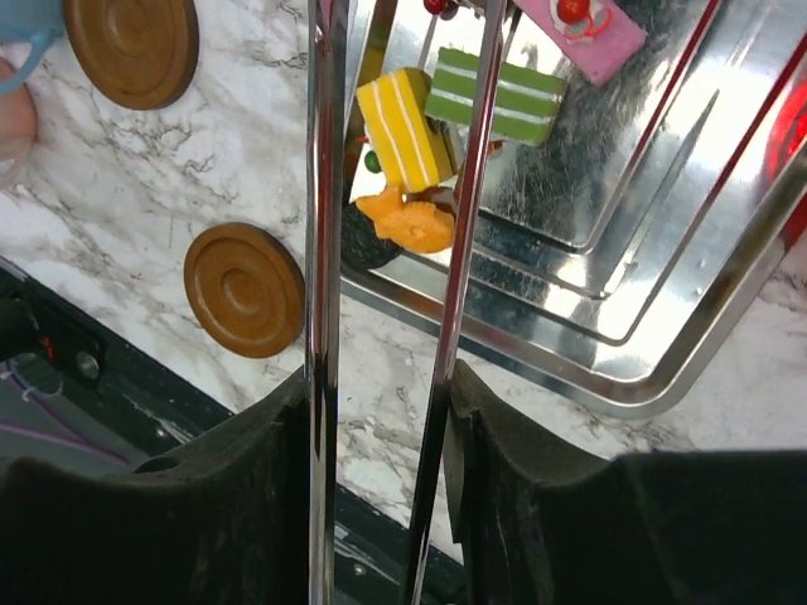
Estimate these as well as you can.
Would the blue cup at pixel <34, 22> have a smaller row number than the pink cup at pixel <13, 163> in an image array where row 0 is the top? Format: JSON

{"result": "yes"}

Which side of the frame, right or left, is free of the pink cup at pixel <13, 163>? Format: JSON

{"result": "right"}

If a grasp were aimed at the exact centre of this view, on which side of the brown saucer at pixel <245, 289> would the gripper close, right or left? Format: JSON

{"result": "right"}

For the longest reach from an image edge to the pink cup at pixel <13, 163>, should the arm enter from the right or left edge? Format: JSON

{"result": "right"}

